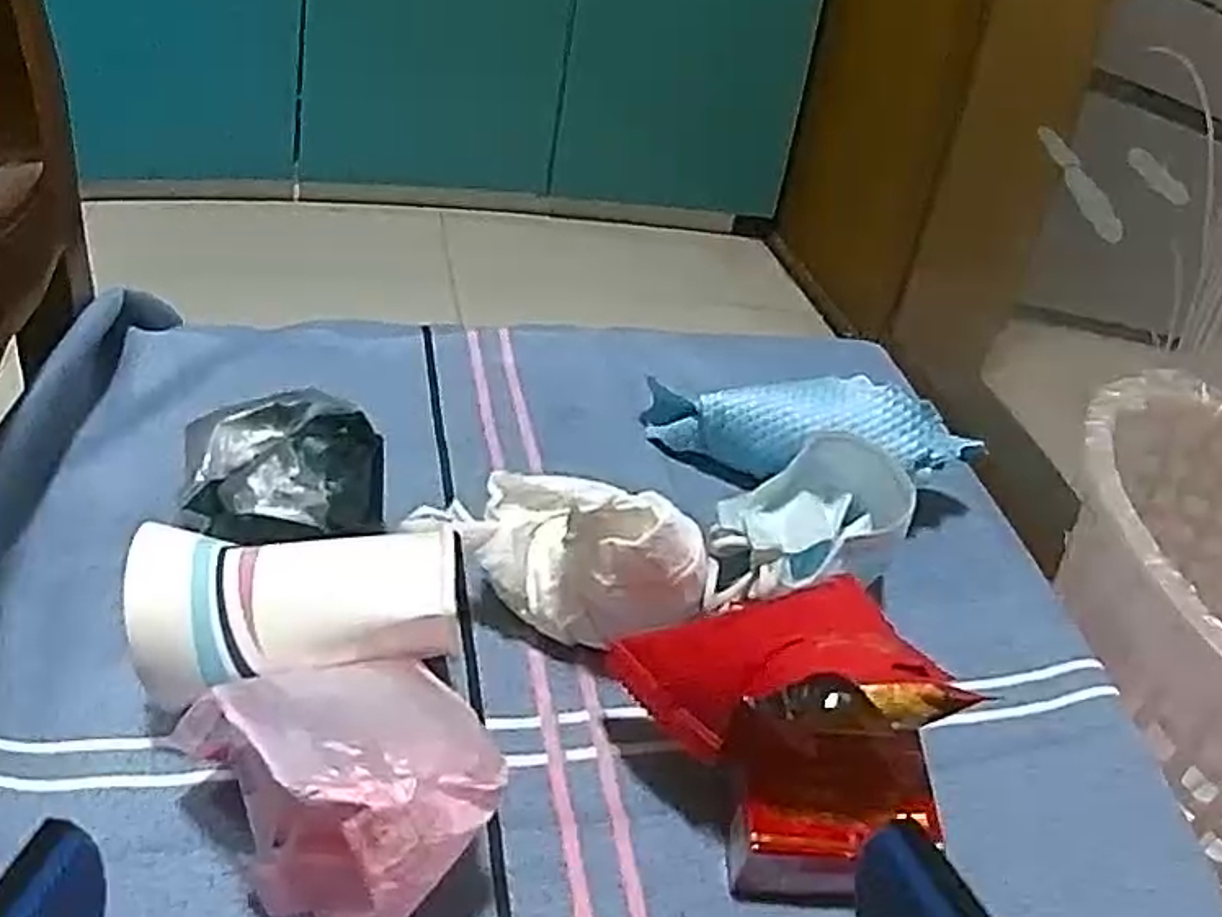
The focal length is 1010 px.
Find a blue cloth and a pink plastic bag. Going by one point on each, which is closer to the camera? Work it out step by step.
Blue cloth: at (745, 424), depth ~ 37.1 cm
Pink plastic bag: at (365, 772), depth ~ 19.6 cm
Depths: 19.6 < 37.1
Closer: pink plastic bag
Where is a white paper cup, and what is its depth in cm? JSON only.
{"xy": [209, 608], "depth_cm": 24.5}
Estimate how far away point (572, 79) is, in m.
1.491
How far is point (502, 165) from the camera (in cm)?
158.4
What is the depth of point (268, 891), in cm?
21.3
